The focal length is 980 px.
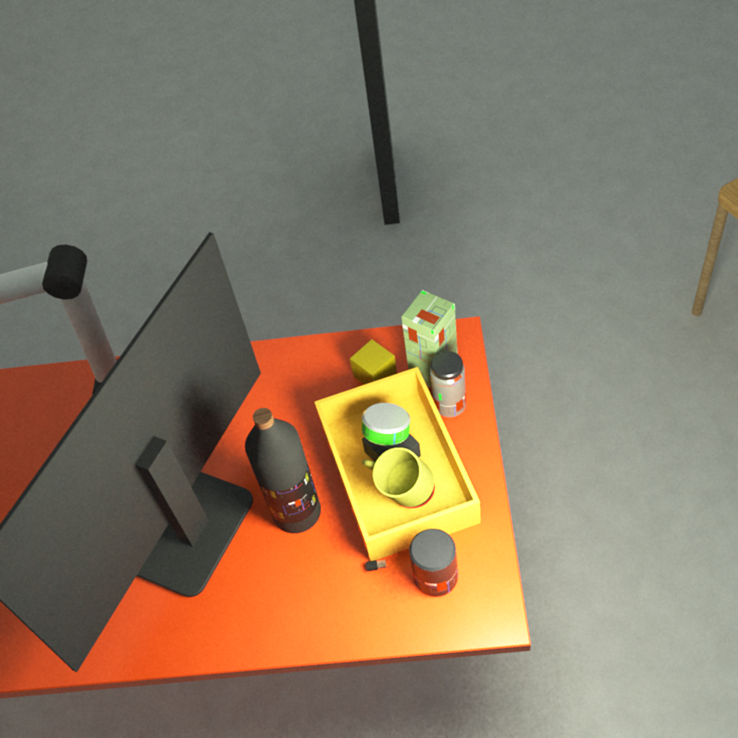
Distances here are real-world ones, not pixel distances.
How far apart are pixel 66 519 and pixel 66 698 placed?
111.8cm

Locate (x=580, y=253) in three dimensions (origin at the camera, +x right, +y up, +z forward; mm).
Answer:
(632, 345, 2931)

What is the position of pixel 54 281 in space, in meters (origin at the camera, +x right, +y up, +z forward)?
(-0.476, 0.133, 1.488)

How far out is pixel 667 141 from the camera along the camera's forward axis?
316.9cm

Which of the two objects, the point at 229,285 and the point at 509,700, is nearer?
the point at 229,285

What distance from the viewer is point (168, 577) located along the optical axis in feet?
5.52

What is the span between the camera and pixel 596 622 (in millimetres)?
2271

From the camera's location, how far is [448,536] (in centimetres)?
155.9

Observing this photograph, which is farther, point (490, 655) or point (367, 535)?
point (490, 655)

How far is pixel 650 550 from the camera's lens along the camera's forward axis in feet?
7.74

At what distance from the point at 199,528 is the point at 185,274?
18.90 inches

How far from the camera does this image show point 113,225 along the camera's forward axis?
3.22 metres

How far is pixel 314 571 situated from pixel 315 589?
0.03 m

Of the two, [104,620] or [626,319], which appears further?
[626,319]

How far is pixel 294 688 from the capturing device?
225.7 cm

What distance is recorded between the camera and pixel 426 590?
160.3 centimetres

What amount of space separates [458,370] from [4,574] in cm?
81.2

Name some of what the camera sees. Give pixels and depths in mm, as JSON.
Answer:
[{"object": "cube", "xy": [373, 363], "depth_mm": 1838}, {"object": "plug", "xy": [375, 565], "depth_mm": 1648}]
